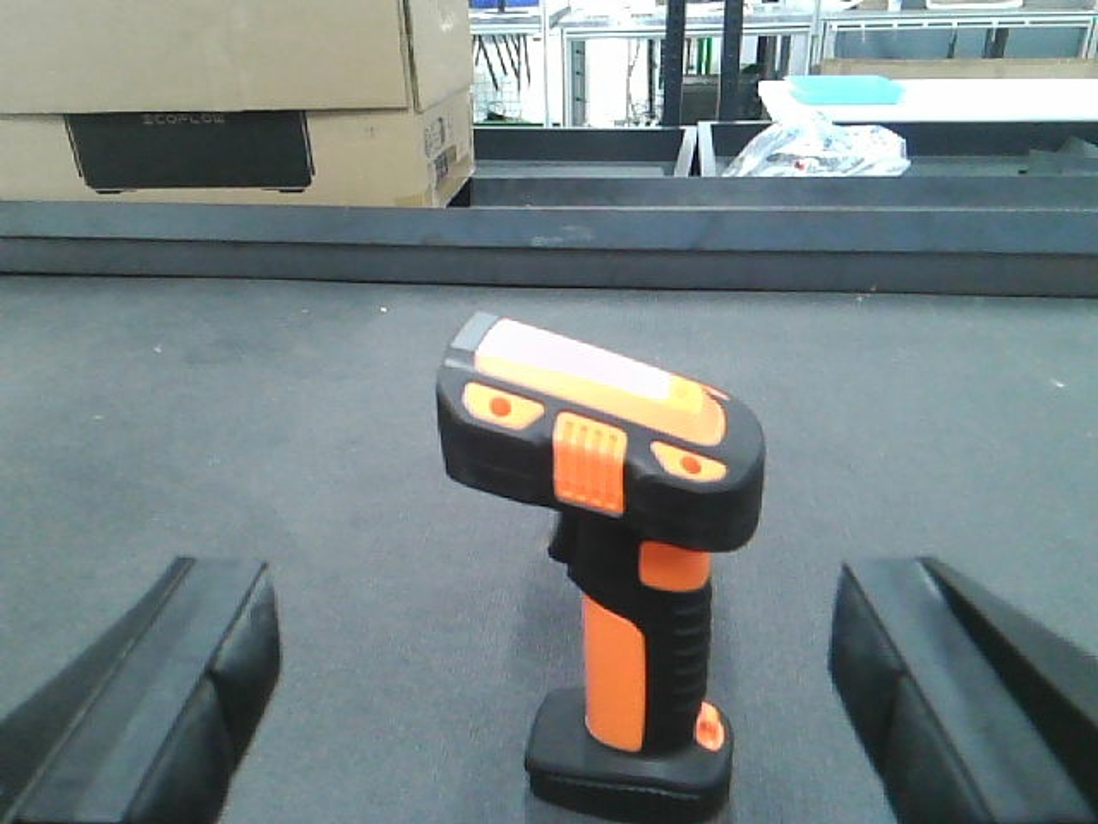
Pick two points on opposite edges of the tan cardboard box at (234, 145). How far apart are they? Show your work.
Actual size ≈ 8.7 cm
Endpoints: (233, 114), (238, 203)
Size in pixels = √((238 − 233)² + (203 − 114)²) = 89 px
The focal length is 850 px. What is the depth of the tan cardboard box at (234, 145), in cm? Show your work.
Depth = focal length × actual size ÷ size in pixels = 850 × 8.7 ÷ 89 = 83.1 cm
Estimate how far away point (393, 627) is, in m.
0.422
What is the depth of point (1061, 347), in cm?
66.8
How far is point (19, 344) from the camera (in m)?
0.748
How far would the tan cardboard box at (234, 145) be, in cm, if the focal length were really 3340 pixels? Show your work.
Depth = focal length × actual size ÷ size in pixels = 3340 × 8.7 ÷ 89 = 326.5 cm
